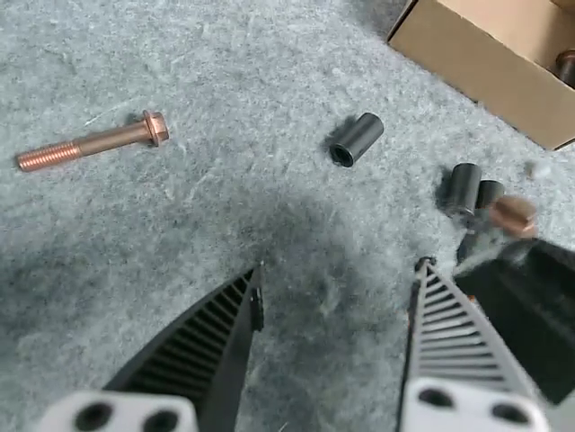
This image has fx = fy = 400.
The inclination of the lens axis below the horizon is 69°.
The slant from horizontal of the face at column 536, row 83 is 90°.
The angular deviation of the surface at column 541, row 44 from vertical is 89°.
